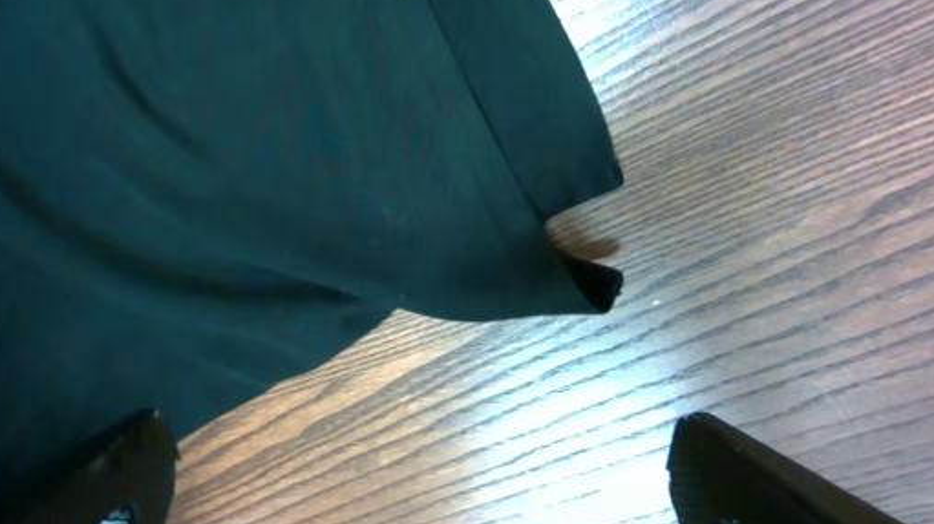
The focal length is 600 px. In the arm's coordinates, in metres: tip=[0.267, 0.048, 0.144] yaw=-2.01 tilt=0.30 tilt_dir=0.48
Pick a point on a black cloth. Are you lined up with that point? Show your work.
Black cloth: at (225, 134)
Where the gripper would land: (514, 222)
Error right in the picture: about -0.129 m
Error up in the picture: about 0.031 m
Picture right, in the arm's axes = (cos(yaw), sin(yaw)) = (cos(-2.01), sin(-2.01)) = (-0.425, -0.905)
Picture up, in the arm's axes = (-sin(yaw), cos(yaw)) = (0.905, -0.425)
Move = error right * picture right + error up * picture up = -0.129 * (-0.425, -0.905) + 0.031 * (0.905, -0.425) = (0.083, 0.104) m
Target = tip + move = (0.267, 0.048) + (0.083, 0.104) = (0.350, 0.152) m
Distance to move = sqrt(0.083^2 + 0.104^2) = 0.133 m
Lined up (within 0.02 m)? 0.133 >= 0.02, so no
